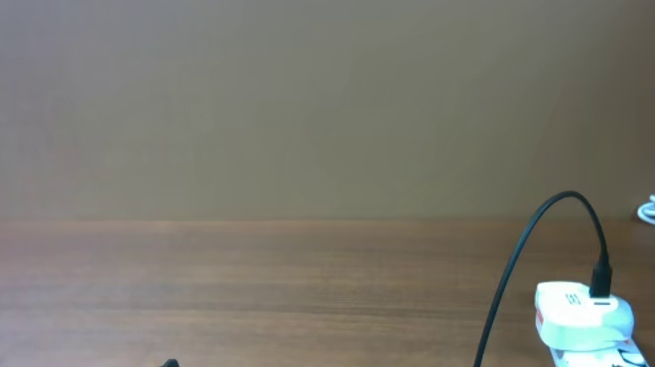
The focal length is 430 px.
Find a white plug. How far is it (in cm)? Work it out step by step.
Location: (584, 323)
Endpoints: (584, 285), (584, 350)
Apparent span = 350 - 285 = 65 px
Actual span ≈ 5.2 cm
Depth = focal length × actual span / apparent span = 430 × 5.2 / 65 = 34.4 cm
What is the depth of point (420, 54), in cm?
53.6
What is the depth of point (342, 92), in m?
0.56
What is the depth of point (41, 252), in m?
0.57
